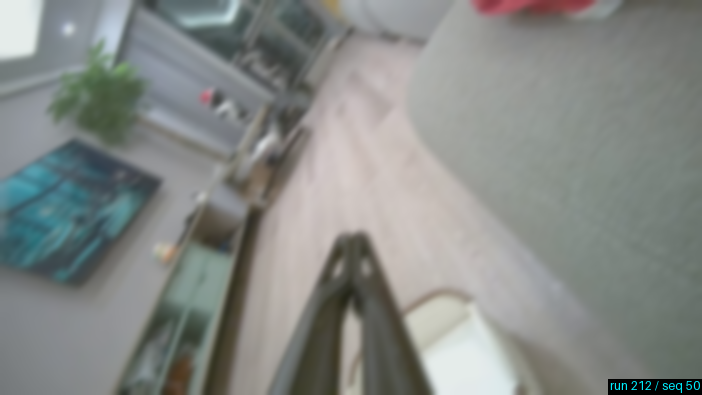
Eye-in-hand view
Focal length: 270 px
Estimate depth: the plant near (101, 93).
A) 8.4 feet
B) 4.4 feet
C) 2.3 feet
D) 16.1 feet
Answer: A
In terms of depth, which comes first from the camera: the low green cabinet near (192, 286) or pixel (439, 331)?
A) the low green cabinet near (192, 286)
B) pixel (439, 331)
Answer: B
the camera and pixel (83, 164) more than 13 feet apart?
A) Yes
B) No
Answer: B
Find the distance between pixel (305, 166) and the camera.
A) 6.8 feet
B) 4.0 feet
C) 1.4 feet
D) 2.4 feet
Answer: A
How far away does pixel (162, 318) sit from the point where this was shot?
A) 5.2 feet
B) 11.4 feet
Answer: A
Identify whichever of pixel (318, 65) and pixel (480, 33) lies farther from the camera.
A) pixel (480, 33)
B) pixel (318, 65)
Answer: B
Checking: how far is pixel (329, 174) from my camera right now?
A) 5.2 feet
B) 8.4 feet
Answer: A
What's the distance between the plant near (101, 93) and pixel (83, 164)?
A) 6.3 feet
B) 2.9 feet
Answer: B
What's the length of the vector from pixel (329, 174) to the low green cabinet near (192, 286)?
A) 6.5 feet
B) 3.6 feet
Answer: B
